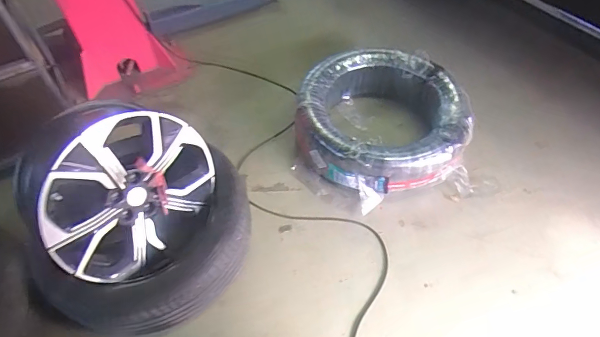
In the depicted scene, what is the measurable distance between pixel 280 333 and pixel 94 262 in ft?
1.98

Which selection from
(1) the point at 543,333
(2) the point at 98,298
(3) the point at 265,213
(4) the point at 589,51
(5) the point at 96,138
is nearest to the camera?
(5) the point at 96,138

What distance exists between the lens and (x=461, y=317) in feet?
4.29

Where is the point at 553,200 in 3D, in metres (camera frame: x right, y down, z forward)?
(1.001, 0.124, 1.581)

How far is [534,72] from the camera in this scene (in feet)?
6.29

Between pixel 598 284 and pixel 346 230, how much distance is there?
2.831ft

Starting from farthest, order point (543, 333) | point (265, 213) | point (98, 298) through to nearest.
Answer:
point (265, 213) > point (543, 333) > point (98, 298)

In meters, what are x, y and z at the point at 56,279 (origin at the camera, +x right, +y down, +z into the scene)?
(-0.727, 0.331, 1.198)

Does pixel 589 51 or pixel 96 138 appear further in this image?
pixel 589 51

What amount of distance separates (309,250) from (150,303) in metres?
0.57

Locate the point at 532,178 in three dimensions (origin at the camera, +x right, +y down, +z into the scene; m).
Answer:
(0.958, 0.043, 1.651)

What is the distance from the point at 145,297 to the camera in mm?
1135

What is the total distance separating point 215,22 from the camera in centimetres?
237.1

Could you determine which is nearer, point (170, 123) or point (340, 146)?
point (170, 123)

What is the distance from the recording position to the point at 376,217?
152.3cm

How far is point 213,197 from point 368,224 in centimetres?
58.0

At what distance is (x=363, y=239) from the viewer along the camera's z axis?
1.47 meters

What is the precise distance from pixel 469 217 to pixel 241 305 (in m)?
0.90

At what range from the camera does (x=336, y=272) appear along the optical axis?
4.587 feet

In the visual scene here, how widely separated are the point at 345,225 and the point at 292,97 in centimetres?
77.0

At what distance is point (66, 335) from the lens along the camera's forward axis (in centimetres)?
120.2

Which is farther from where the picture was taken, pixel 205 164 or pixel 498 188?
pixel 498 188

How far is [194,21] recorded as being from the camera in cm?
235.1
